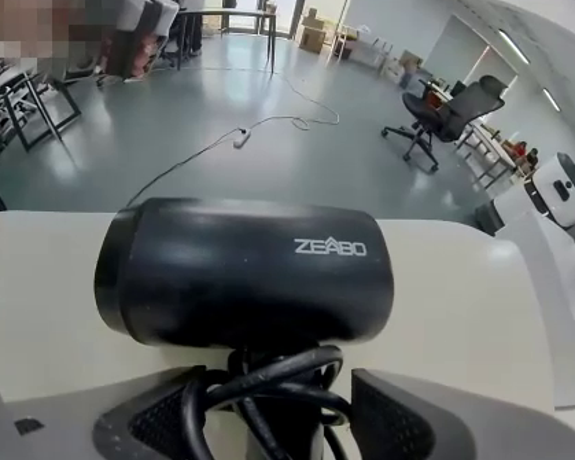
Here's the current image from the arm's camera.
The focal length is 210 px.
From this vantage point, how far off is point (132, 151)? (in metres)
1.26

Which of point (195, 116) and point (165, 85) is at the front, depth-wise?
point (195, 116)

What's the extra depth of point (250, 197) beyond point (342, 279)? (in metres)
1.12

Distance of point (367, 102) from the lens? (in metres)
2.57

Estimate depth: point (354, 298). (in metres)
0.09

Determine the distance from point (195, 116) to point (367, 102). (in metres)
2.18

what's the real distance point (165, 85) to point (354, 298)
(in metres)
2.84

